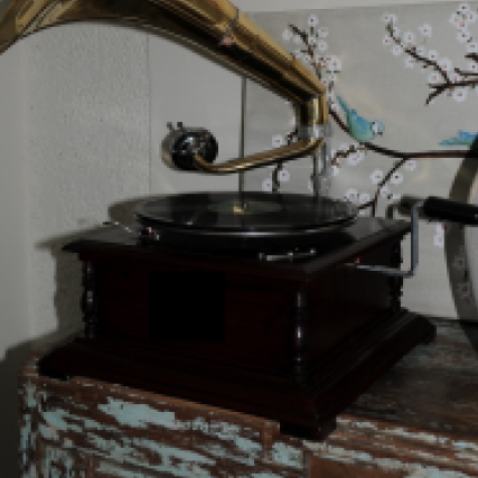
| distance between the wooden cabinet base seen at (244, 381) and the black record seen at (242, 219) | 0.22 m. |
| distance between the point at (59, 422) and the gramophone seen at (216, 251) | 0.34 m. |
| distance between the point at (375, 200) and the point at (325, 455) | 0.56 m. |
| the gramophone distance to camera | 1.54 m. |
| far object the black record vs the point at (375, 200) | The point at (375, 200). |
